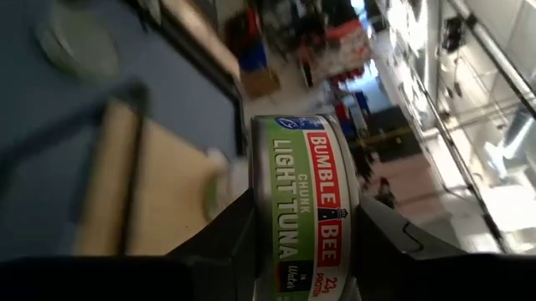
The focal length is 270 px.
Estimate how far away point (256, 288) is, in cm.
8.5
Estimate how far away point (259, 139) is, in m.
0.092
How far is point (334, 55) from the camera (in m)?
4.260
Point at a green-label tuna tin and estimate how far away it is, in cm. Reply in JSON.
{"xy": [306, 218], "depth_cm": 8.2}
